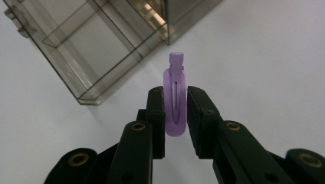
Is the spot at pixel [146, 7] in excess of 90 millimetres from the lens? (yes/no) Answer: Yes
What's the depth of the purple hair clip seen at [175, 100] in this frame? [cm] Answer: Roughly 9.4 centimetres
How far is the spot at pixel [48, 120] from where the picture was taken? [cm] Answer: Roughly 16.7 centimetres
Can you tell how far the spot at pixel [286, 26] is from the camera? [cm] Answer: Roughly 16.0 centimetres
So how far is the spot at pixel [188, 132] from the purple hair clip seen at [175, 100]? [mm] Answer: Roughly 72 millimetres
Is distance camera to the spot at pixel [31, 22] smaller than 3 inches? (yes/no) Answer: No
